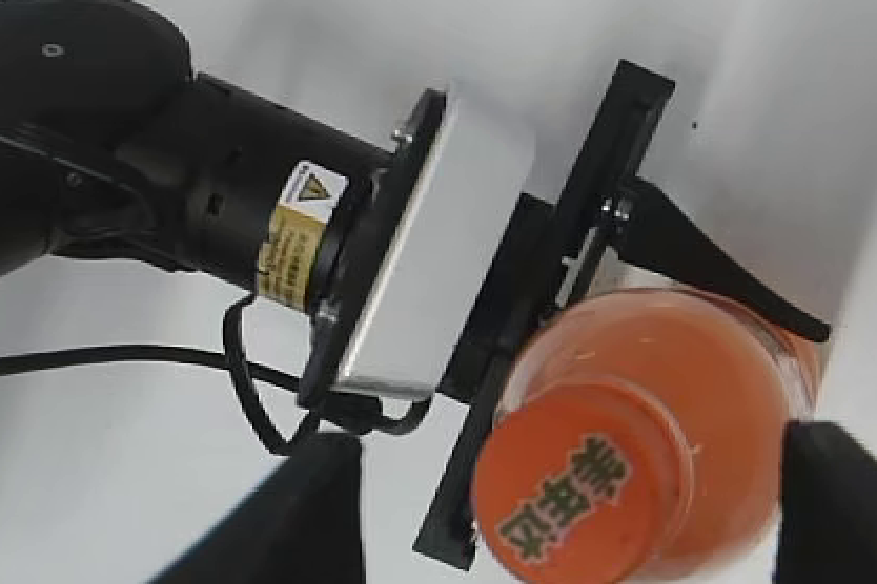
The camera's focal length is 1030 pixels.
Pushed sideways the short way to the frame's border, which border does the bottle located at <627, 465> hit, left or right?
right

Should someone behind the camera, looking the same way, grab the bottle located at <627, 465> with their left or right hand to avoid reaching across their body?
right

